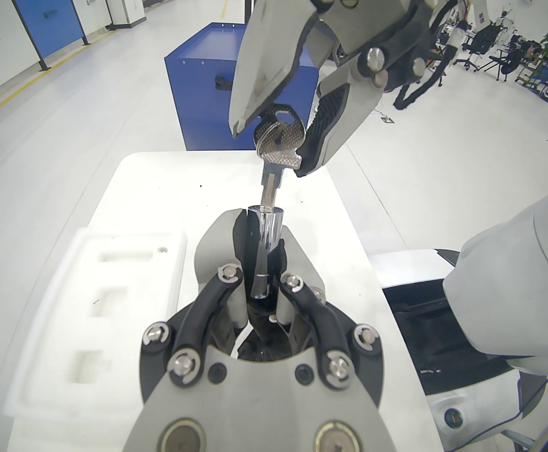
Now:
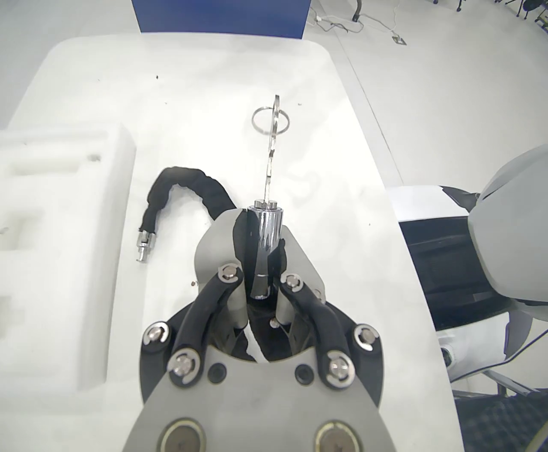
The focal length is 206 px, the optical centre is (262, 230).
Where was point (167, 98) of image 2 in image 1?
[208, 201]
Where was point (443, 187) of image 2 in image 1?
[438, 250]
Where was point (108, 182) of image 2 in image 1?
[172, 266]
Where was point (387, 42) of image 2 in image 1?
[377, 123]
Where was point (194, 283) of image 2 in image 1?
hidden
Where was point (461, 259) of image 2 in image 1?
hidden
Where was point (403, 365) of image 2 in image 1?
[393, 412]
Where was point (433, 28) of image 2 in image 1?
[419, 105]
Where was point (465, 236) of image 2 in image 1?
hidden
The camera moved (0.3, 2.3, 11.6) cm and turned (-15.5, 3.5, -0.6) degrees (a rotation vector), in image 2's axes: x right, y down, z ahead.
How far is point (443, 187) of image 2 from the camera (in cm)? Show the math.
Match in image 1: (438, 250)
Lens distortion: too large to triangulate
Estimated depth ≈ 70.4 cm
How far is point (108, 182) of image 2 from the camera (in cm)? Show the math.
Match in image 1: (172, 266)
Lens distortion: too large to triangulate
Estimated depth ≈ 23.9 cm
